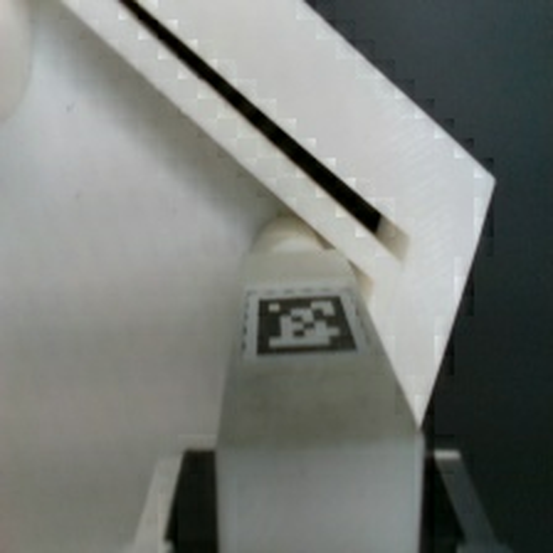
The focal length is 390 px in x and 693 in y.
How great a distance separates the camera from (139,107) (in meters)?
0.135

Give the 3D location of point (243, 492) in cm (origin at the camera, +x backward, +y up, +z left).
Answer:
(-6.1, -1.9, 0.6)

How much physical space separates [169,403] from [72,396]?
3.5cm

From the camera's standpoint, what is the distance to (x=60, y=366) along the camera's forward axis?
0.145m

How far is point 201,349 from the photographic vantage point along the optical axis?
0.148 m

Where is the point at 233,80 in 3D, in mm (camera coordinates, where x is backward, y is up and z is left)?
(-111, 31, 13)

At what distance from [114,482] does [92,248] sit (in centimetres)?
5.2

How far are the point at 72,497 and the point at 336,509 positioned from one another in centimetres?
13.0

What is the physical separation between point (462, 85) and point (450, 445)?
0.081 meters

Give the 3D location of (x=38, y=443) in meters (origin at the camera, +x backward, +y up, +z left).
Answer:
(-0.148, -0.037, 0.092)

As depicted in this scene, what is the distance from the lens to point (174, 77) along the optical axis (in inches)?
4.33

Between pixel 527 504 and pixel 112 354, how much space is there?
0.174 m

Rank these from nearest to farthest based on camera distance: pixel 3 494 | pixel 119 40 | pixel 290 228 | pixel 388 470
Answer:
pixel 388 470, pixel 119 40, pixel 290 228, pixel 3 494

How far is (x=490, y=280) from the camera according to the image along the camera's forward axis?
0.154 metres

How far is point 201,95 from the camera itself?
0.365ft

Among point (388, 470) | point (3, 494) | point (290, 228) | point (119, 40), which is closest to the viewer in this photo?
point (388, 470)

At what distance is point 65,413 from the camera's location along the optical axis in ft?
0.484

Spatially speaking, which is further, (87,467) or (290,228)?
(87,467)

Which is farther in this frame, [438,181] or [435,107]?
[435,107]

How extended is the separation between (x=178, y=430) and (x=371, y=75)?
101mm

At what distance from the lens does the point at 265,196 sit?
14.2cm

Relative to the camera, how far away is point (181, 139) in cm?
13.8

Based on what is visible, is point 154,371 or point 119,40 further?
point 154,371
